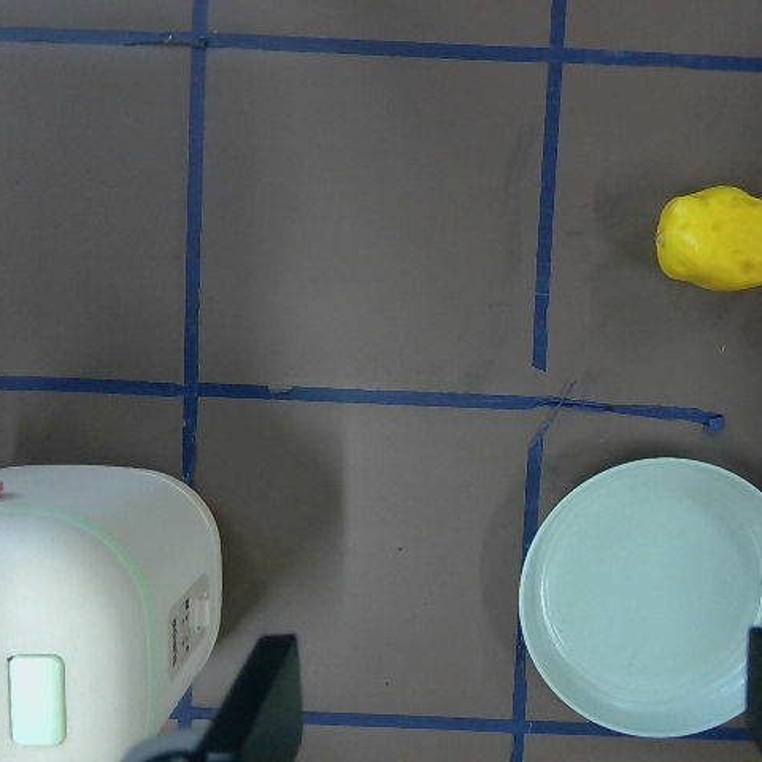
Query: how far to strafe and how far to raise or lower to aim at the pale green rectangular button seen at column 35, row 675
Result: 8.4 in left and 3.8 in down
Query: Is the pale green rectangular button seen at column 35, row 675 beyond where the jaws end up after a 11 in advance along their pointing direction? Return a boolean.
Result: false
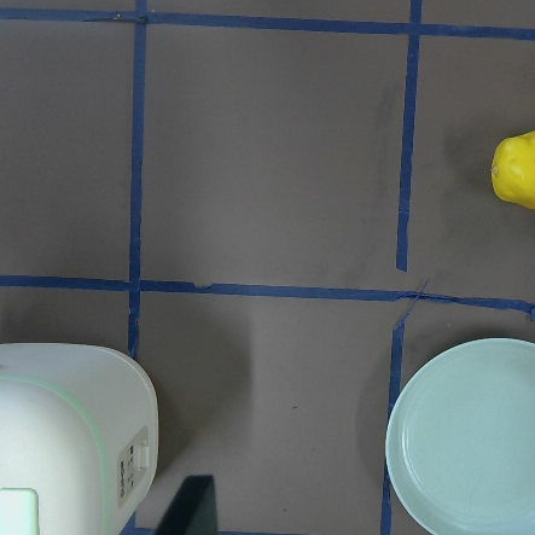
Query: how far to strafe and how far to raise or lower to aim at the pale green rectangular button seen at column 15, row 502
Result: 8.4 in left and 3.7 in down
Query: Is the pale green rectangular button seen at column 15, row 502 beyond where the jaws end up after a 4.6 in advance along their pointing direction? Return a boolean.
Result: true
